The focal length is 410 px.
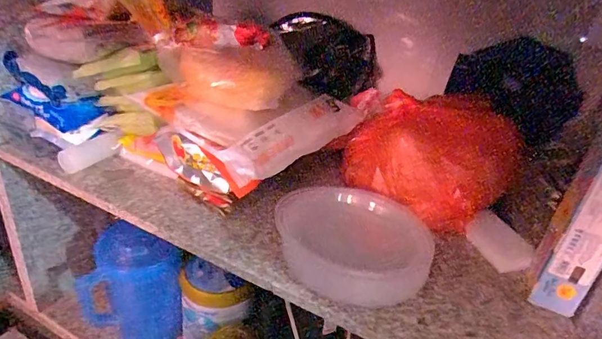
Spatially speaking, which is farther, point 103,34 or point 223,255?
point 103,34

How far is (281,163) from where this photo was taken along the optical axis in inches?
20.52

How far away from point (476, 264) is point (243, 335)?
390 mm

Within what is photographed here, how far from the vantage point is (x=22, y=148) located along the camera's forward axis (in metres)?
0.67

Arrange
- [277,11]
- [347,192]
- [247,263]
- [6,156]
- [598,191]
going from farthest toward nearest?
1. [277,11]
2. [6,156]
3. [347,192]
4. [247,263]
5. [598,191]

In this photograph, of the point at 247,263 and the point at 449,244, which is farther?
the point at 449,244

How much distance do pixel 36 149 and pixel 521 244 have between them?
2.455 feet

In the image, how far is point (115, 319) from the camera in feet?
2.39

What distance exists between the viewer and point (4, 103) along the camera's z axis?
0.63 metres

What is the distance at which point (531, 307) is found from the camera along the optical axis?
1.527 ft

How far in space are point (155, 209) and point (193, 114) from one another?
0.14 m

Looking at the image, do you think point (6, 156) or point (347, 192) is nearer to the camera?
point (347, 192)

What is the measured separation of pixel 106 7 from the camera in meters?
0.59

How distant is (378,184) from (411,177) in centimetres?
4.7

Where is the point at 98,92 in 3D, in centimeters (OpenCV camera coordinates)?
(-30.7, -11.8, 62.8)

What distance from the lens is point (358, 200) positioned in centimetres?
52.7

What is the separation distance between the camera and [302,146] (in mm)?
562

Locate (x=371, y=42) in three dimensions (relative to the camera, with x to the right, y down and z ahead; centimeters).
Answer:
(13.9, -25.2, 81.9)

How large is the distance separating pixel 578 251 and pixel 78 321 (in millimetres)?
845

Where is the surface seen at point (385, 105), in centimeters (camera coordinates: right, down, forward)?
(13.0, -9.9, 63.7)

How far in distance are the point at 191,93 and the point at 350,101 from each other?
0.28 metres

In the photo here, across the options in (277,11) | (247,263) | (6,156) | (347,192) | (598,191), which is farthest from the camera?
(277,11)

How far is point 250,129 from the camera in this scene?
0.53 metres
